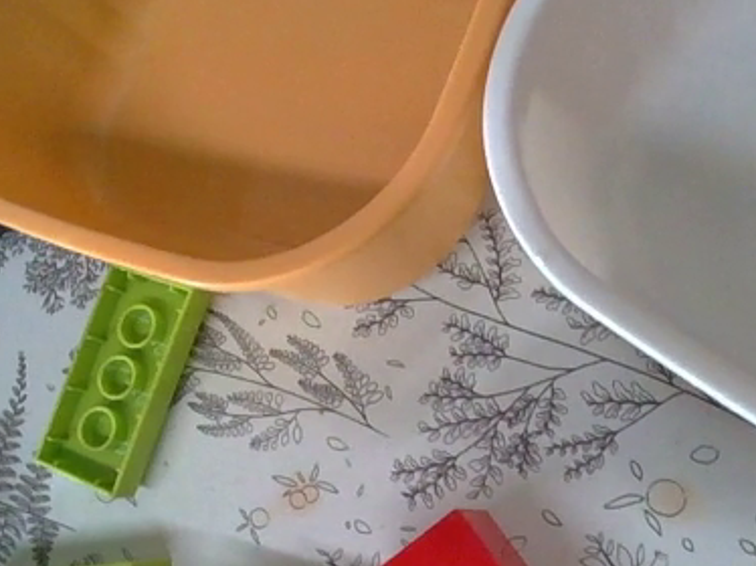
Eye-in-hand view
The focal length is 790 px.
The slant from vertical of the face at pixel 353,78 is 89°.
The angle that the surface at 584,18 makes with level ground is 85°.
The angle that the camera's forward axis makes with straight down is 25°.
